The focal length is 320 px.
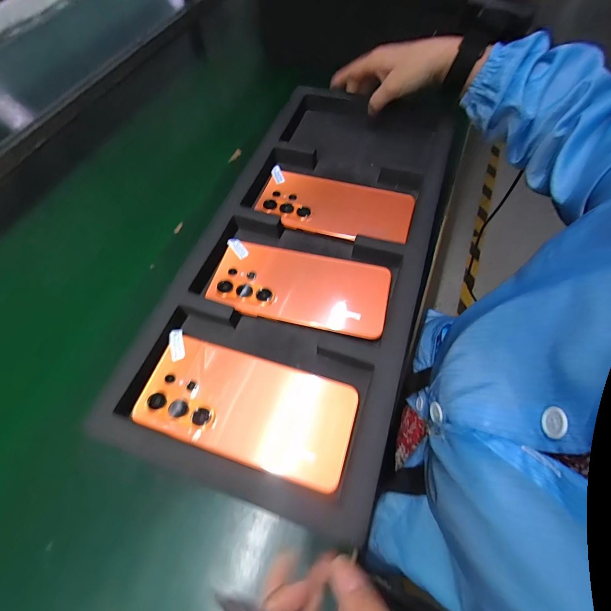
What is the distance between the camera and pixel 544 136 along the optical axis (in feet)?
1.117

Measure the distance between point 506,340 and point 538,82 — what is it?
0.272m

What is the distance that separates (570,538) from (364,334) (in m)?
0.177

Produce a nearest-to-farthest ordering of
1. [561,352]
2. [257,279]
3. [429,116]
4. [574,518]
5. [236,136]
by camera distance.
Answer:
[574,518] → [561,352] → [257,279] → [429,116] → [236,136]

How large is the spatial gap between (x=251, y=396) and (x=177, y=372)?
6.8 cm

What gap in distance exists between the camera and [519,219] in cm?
110.8

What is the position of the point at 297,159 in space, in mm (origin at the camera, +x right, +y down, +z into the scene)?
(-10, -181, 397)

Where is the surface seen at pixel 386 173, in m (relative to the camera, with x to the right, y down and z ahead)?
(0.094, -0.153, 0.373)

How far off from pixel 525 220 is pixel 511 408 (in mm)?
1117

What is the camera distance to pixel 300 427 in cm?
25.0

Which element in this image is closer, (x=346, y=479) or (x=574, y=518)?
(x=574, y=518)

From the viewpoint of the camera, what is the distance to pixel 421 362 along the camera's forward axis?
0.483 meters

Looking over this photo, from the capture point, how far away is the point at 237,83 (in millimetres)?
1360

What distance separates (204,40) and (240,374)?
1582mm

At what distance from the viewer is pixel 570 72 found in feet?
1.051

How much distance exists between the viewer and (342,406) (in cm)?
25.5

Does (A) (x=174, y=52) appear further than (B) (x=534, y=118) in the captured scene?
Yes

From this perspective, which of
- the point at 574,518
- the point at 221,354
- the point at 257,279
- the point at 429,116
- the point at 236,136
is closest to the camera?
the point at 574,518

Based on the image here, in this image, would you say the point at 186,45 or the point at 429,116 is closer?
the point at 429,116

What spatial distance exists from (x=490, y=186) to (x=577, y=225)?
5.049ft

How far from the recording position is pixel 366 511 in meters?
0.219

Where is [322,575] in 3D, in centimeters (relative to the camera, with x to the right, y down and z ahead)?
(1.1, 17.8, 21.2)

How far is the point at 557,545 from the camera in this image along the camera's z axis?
0.188 m
